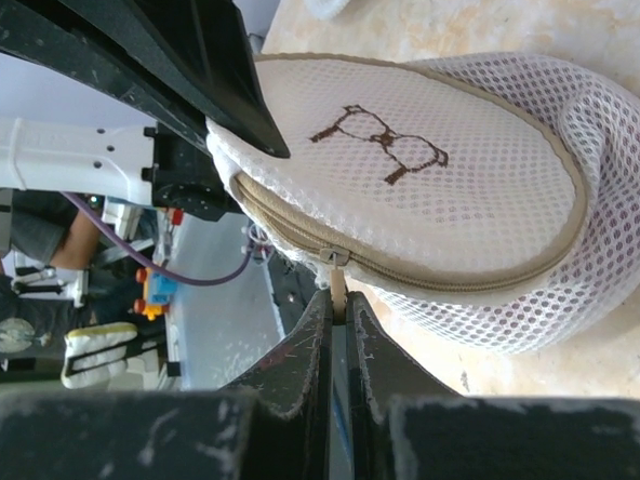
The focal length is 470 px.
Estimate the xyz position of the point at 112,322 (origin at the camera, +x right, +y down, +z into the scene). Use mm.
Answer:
(-1220, 490, 2865)

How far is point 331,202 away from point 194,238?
75.7cm

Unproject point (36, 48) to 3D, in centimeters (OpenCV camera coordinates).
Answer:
(-9.4, -6.4, 16.2)

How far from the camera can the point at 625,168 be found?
18.2 centimetres

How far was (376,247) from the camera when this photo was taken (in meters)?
0.145

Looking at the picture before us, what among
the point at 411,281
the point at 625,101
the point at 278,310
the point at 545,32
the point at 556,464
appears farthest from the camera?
the point at 278,310

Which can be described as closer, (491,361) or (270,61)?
(270,61)

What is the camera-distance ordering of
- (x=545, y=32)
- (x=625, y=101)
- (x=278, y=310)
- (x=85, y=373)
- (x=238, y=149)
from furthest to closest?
(x=85, y=373)
(x=278, y=310)
(x=545, y=32)
(x=625, y=101)
(x=238, y=149)

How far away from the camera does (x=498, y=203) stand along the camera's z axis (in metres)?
0.168

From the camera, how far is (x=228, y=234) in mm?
708

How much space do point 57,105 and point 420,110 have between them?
69.5 cm

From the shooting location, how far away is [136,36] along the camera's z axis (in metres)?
0.158

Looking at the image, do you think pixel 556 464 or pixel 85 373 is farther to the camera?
pixel 85 373

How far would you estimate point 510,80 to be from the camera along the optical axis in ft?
0.713

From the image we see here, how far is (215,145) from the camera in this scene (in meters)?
0.168

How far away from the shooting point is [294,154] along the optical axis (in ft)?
0.580

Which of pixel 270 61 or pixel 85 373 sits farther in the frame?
pixel 85 373

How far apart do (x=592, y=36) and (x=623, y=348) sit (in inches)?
6.35

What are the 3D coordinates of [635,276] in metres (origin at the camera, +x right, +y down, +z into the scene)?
(0.130, 0.015, 0.182)

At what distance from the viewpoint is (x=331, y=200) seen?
0.154 meters

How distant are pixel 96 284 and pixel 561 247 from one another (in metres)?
3.105

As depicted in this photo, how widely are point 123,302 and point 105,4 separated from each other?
9.825 feet

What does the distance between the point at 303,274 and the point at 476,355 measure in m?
0.236
